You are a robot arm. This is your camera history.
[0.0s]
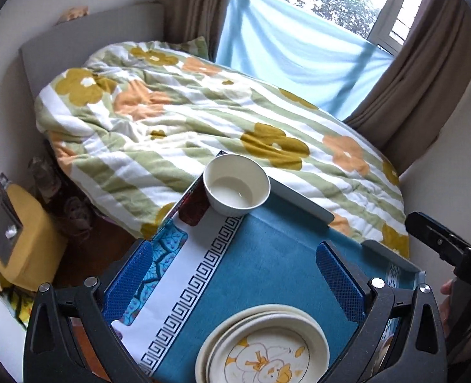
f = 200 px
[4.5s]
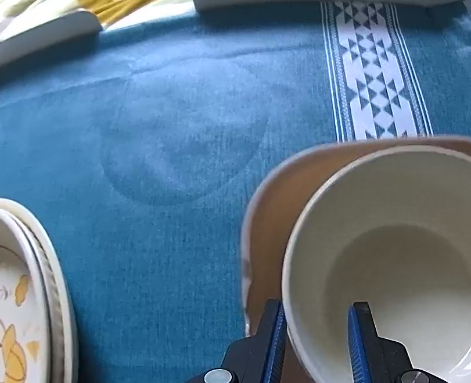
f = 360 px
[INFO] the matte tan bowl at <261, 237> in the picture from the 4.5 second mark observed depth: 0.147 m
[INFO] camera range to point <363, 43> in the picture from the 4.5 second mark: 0.268 m
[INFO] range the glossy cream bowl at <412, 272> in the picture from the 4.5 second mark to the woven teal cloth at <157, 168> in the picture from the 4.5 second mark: 0.181 m
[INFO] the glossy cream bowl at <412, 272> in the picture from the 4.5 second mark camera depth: 0.134 m
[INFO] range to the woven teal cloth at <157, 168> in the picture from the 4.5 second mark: 0.250 m
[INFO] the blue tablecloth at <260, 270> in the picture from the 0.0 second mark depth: 0.296 m
